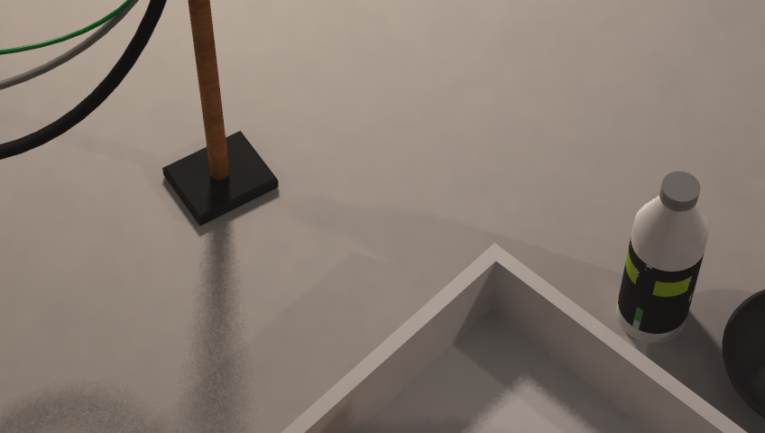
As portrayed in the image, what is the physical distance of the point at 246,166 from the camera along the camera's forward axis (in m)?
1.558

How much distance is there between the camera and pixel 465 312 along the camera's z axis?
1440 mm

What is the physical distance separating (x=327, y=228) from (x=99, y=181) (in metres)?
0.216

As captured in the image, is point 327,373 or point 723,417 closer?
point 723,417

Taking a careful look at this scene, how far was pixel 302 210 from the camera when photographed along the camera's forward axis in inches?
60.91

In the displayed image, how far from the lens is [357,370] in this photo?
4.462 feet

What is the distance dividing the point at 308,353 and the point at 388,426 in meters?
0.099

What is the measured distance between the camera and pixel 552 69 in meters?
1.648

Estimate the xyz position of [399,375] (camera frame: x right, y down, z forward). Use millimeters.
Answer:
(14, 131, 1408)

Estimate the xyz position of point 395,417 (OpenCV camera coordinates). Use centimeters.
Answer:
(1.1, 16.6, 141.7)

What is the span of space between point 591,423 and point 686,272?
0.149m

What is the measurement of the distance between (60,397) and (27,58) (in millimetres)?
385

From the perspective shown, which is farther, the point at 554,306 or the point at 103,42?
the point at 103,42

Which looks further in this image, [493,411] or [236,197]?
[236,197]

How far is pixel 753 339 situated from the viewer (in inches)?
57.19

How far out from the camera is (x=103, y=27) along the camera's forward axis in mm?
1332

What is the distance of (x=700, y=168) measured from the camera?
1577mm
